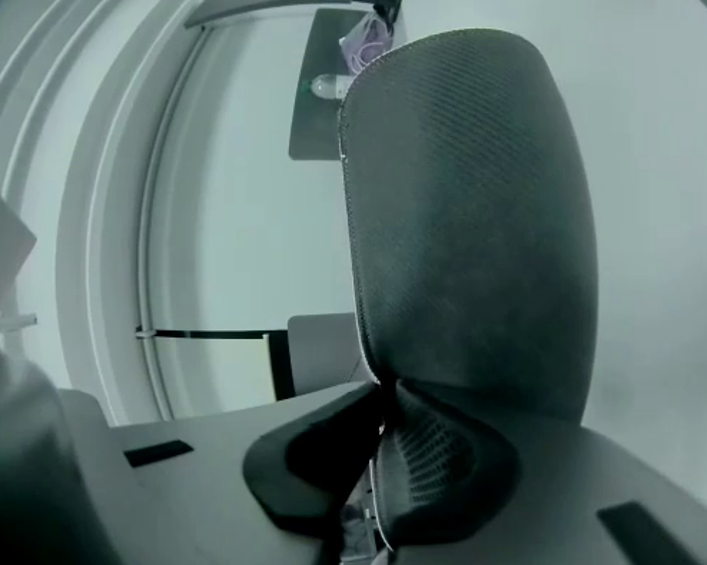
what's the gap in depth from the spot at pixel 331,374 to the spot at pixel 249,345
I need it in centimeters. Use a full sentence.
Along the depth axis, the spot at pixel 249,345 lies beyond the spot at pixel 331,374 by 30 cm.
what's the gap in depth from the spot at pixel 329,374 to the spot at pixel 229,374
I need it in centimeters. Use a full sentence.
Along the depth axis, the spot at pixel 229,374 lies beyond the spot at pixel 329,374 by 30 cm.
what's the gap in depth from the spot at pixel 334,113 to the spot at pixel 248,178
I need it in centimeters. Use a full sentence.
Along the depth axis, the spot at pixel 248,178 lies beyond the spot at pixel 334,113 by 29 cm.
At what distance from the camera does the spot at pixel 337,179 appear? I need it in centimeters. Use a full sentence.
The distance from the camera to the spot at pixel 337,179 is 83 cm.
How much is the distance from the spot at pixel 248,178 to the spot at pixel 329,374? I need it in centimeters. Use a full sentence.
The estimated distance from the spot at pixel 329,374 to the spot at pixel 248,178 is 82 cm.
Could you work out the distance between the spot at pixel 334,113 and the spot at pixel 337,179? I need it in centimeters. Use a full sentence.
The actual distance between the spot at pixel 334,113 and the spot at pixel 337,179 is close to 30 cm.
